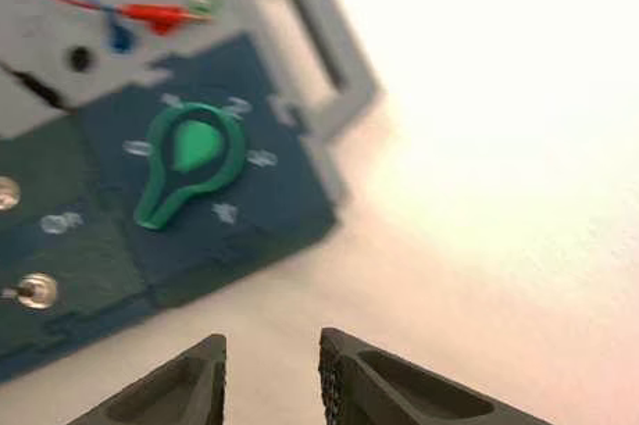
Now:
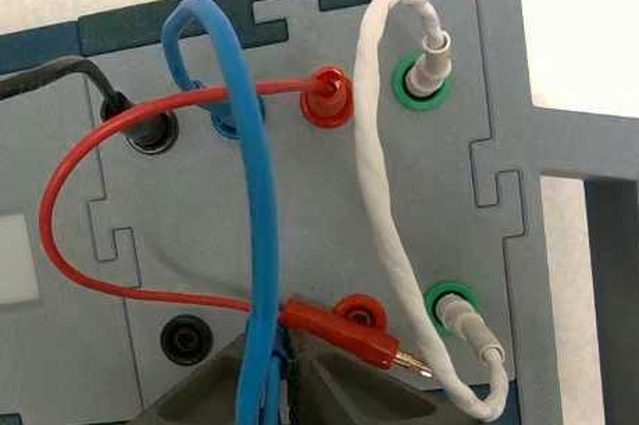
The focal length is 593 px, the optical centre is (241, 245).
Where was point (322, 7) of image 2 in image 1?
out of view
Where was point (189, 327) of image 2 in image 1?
[80, 52]
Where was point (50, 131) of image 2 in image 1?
out of view
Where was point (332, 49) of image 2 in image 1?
out of view
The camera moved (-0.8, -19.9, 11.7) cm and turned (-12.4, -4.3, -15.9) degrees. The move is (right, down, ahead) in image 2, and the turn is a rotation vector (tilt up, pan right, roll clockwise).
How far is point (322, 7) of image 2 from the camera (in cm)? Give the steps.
Same point in image 1: out of view, so can't triangulate
Estimated depth: about 14.6 cm
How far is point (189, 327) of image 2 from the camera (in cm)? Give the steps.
Same point in image 1: (80, 52)
Lens distortion: small
Without the rotation = (80, 52) rotated by (12.4, 4.3, 15.9) degrees = (195, -133)
Disparity in y = -133 - 327 = -460 px
Pixels from centre = -133 - 245 = -378 px
Depth = (focal length * move down - pixels from centre * move ahead) / disparity = (593 * (-19.9) - (-378) * 11.7) / (-460) = (-11800.7 - (-4422.6)) / (-460) = -7378.1 / (-460) = 16.0 cm
